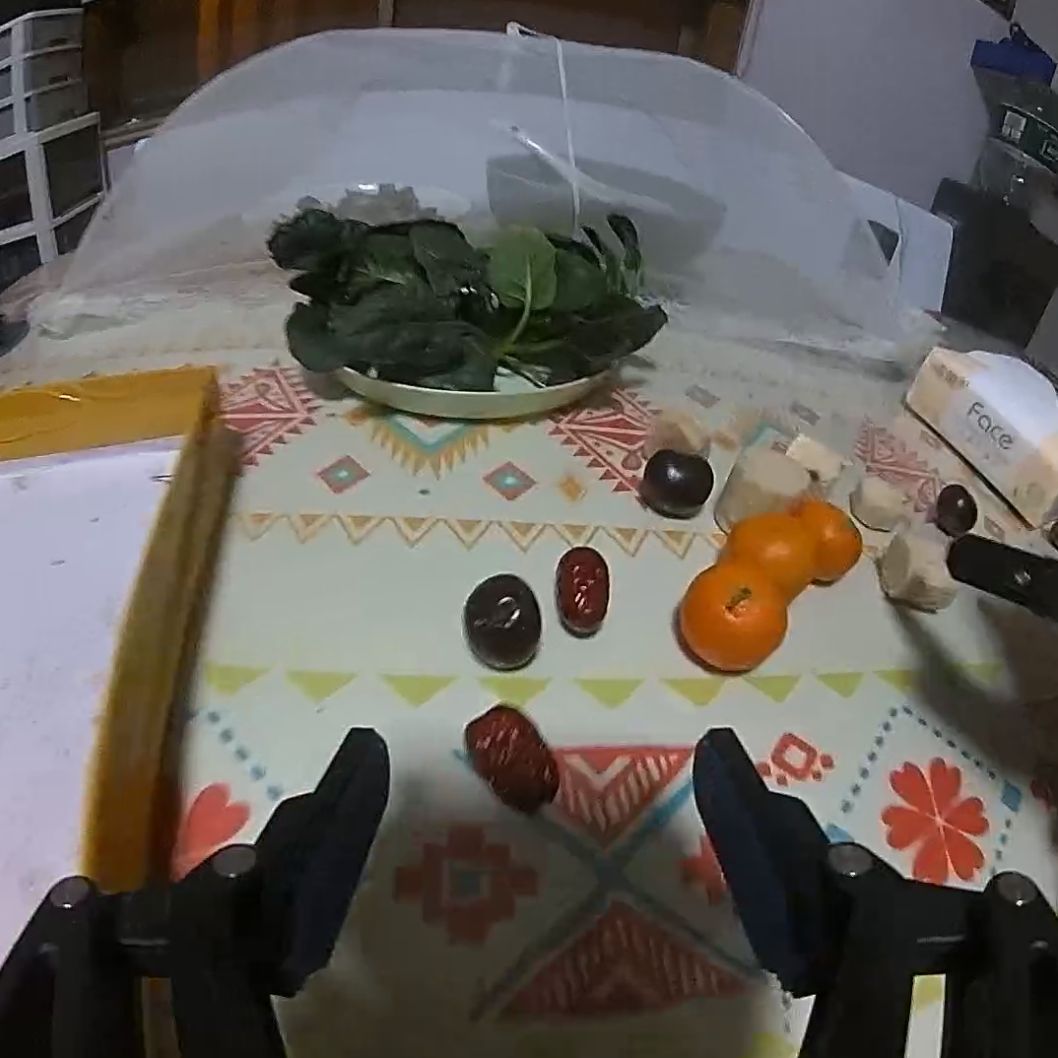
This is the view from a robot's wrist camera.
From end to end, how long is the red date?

31 mm end to end.

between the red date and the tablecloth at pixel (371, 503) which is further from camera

Probably the tablecloth.

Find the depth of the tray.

Approximately 160 mm.

